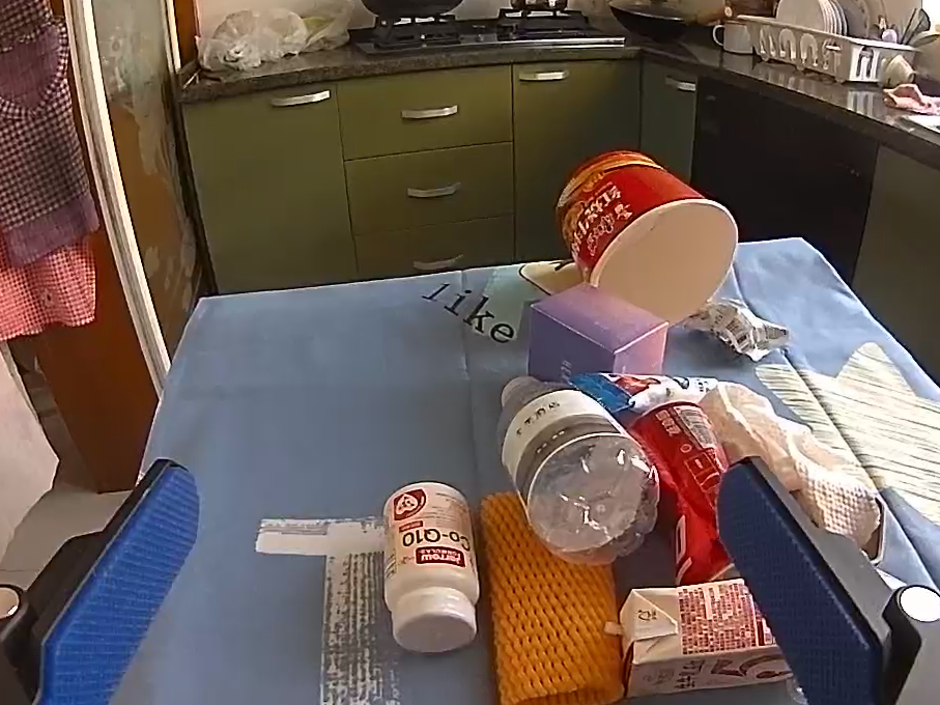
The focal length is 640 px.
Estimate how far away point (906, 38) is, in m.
1.212
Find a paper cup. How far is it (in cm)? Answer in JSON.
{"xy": [641, 234], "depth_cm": 45.4}
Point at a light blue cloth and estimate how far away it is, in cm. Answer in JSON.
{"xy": [307, 403], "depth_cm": 46.2}
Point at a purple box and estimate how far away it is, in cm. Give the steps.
Position in the image: (584, 328)
Endpoints: (530, 331), (665, 331)
Apparent size = 665 - 530 = 135 px
Actual size: about 9.2 cm
Distance = focal length * actual size / apparent size = 640 * 9.2 / 135 = 43.6 cm
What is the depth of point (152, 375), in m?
1.095
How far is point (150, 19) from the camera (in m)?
1.313
